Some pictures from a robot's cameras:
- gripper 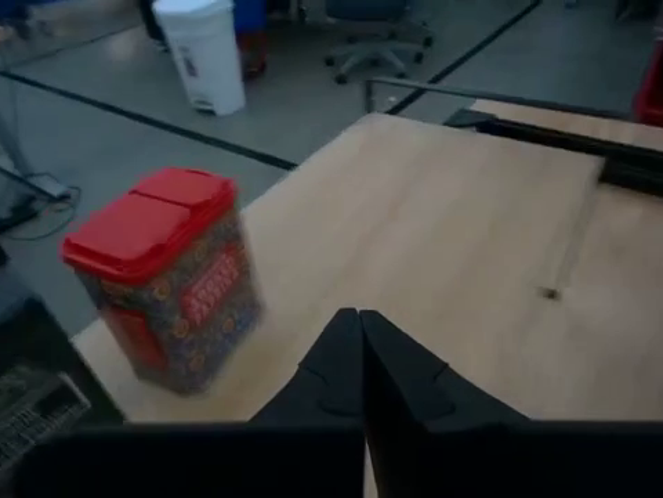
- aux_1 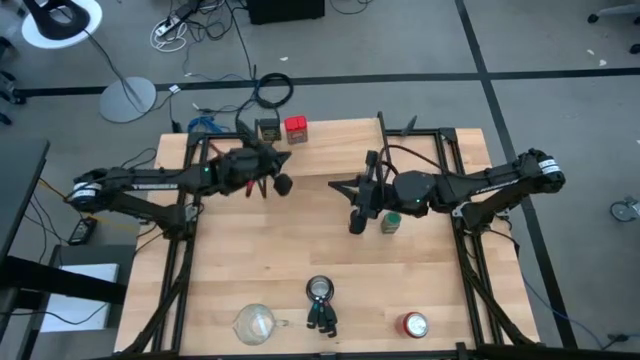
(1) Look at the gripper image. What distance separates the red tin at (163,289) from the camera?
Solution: 170 millimetres
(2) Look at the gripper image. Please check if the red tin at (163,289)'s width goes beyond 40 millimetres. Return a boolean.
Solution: true
